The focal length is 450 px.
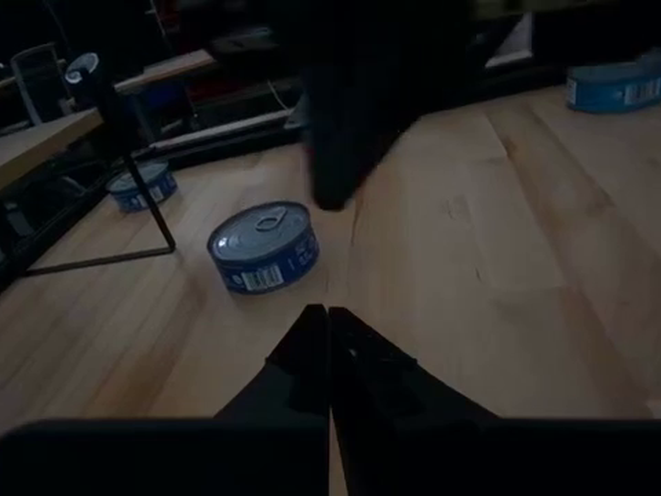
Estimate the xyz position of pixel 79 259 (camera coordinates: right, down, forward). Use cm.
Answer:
(-27.5, 1.3, 46.3)

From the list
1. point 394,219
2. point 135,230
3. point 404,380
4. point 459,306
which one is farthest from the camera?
point 135,230

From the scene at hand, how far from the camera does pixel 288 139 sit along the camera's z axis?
0.609 metres

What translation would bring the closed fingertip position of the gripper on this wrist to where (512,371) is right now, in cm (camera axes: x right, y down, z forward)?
(8.9, 4.1, 11.7)

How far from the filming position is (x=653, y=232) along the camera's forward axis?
0.949ft

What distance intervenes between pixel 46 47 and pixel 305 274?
3440 mm

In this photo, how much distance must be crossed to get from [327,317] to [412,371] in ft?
0.093

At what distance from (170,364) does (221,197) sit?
0.862 feet

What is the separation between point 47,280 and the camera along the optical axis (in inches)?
17.35

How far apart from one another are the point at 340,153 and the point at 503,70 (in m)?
0.484

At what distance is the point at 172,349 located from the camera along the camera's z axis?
301 mm

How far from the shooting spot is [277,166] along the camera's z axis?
1.817ft

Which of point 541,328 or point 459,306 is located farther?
point 459,306

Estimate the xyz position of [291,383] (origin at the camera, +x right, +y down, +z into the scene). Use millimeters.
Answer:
(-6, 20, 66)

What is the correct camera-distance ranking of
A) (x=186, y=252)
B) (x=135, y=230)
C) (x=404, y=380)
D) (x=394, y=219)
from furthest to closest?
(x=135, y=230) → (x=186, y=252) → (x=394, y=219) → (x=404, y=380)

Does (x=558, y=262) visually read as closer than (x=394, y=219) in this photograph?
Yes

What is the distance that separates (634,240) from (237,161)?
458mm

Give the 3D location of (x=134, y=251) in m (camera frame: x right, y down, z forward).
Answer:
(-0.205, 0.004, 0.449)

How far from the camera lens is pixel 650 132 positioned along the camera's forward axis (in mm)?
392

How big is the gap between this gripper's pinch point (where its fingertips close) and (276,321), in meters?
0.197

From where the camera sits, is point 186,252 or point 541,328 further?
point 186,252

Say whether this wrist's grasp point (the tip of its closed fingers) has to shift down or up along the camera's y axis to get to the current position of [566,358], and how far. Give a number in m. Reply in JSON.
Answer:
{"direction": "down", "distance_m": 0.034}

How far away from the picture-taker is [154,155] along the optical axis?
68.1cm

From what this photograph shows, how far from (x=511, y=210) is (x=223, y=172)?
372 millimetres

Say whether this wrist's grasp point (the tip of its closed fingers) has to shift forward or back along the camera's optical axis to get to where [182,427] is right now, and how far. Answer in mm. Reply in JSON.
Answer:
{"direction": "back", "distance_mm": 76}

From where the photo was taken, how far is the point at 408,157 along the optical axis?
0.474 metres

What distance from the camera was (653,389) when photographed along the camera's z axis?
8.04 inches
